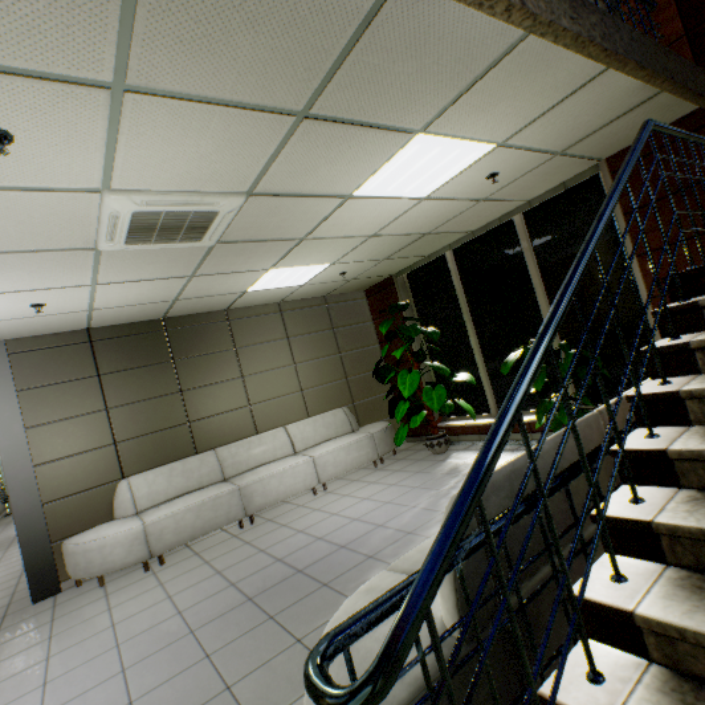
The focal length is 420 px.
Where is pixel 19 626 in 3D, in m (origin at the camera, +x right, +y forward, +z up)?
(-3.60, 4.73, -2.96)

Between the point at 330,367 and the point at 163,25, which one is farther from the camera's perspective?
the point at 330,367

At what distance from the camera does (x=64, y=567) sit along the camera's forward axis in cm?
555

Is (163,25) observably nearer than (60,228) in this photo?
Yes

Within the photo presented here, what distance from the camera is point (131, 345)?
6.42m

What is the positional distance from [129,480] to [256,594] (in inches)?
122

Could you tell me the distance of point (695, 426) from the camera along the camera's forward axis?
1.87m

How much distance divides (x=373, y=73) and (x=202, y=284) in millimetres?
3787

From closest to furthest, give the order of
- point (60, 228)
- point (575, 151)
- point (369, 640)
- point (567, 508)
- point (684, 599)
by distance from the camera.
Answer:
point (684, 599) < point (369, 640) < point (567, 508) < point (60, 228) < point (575, 151)

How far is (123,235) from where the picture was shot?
135 inches

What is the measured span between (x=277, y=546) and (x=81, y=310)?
371cm

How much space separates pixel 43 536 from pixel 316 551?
367cm

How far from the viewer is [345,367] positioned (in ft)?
27.4

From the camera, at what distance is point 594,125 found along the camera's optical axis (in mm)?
3808

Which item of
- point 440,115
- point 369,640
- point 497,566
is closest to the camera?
point 497,566

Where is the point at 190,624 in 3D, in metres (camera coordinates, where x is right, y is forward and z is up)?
(-1.37, 3.66, -2.30)

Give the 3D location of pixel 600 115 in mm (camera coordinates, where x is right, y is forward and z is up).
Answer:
(2198, 3654, 2090)

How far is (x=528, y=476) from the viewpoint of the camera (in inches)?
53.9

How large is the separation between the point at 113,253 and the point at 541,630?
13.6ft

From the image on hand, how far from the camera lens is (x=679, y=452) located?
167 centimetres

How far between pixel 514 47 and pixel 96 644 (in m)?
5.56

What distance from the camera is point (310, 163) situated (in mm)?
3184

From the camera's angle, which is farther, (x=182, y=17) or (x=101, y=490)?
(x=101, y=490)
